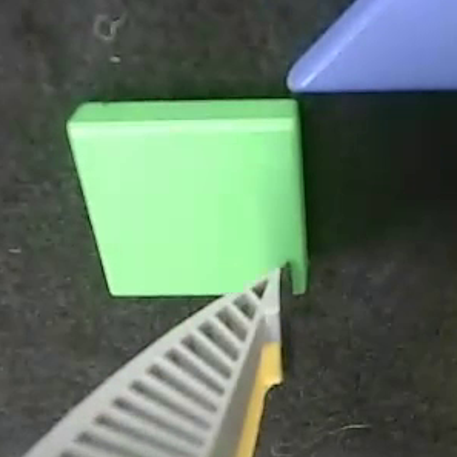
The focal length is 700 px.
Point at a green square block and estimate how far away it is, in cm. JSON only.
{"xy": [193, 185], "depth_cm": 11.1}
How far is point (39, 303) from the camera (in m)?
0.14
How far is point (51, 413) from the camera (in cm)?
15.9
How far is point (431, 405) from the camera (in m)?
0.15
